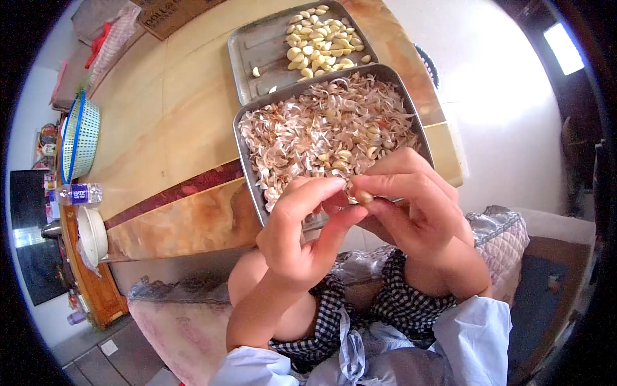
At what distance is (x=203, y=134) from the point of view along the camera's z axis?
0.32 metres

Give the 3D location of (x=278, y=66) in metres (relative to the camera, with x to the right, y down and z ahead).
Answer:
(-0.051, -0.216, 0.292)

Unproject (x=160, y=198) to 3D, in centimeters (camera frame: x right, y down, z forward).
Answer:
(-31.2, 1.6, 33.4)

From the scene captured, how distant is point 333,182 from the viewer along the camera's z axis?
11.0cm

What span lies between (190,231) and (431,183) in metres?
0.40

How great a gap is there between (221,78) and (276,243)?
347 millimetres

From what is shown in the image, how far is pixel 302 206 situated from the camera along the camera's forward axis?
0.10 meters

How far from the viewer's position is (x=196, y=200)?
0.32 m

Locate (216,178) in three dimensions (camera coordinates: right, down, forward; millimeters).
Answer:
(-157, -22, 314)

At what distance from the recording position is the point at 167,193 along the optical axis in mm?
330

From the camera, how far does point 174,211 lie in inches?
13.06

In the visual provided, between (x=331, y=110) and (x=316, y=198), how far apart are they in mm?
203

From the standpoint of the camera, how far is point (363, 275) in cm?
47.8

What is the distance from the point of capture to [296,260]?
11.2cm

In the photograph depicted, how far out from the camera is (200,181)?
1.040 ft
